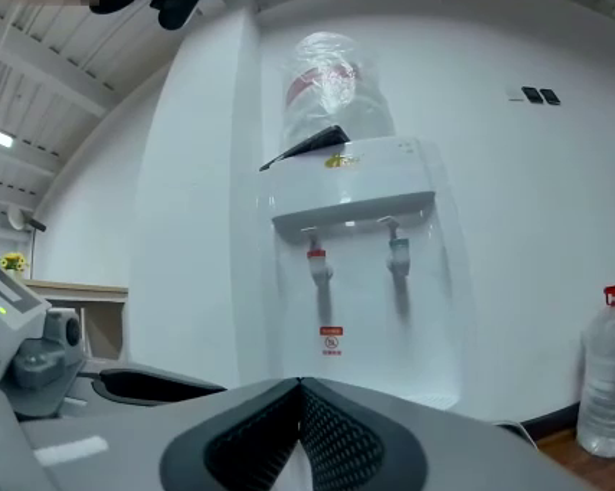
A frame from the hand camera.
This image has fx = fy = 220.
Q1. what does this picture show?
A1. a white water dispenser with a big jug on top stands against a white wall, with gray and black gripper parts in the foreground and a clear bottle off to the right.

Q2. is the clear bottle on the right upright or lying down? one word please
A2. upright

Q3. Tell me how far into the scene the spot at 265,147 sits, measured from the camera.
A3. Maybe 85.1cm.

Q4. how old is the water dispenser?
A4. i can't tell its age from a photo.

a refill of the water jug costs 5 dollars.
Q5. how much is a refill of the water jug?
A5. 5 dollars

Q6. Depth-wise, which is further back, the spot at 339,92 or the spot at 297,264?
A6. Probably the spot at 339,92.

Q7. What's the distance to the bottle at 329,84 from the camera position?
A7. That's 40.6cm.

